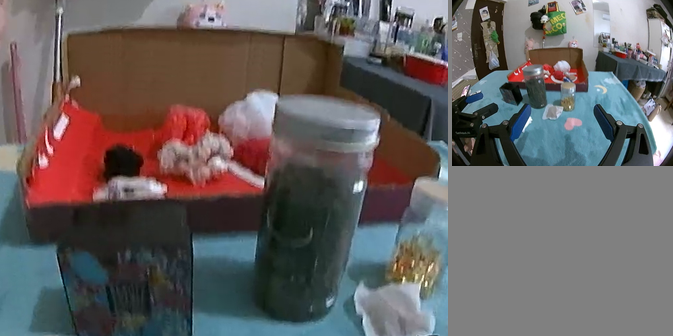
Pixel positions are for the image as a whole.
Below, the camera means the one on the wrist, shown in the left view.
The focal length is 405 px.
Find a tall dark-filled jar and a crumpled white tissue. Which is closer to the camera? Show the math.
Tall dark-filled jar: pixel (314, 208), depth: about 20.5 cm
Crumpled white tissue: pixel (394, 317), depth: about 23.9 cm
Compare the depths: 20.5 < 23.9
Closer to the camera: tall dark-filled jar
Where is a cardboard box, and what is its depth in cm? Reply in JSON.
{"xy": [199, 56], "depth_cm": 48.4}
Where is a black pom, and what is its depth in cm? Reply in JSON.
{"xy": [123, 162], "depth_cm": 36.7}
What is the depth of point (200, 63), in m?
0.489
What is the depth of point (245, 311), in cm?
24.9
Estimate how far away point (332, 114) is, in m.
0.194
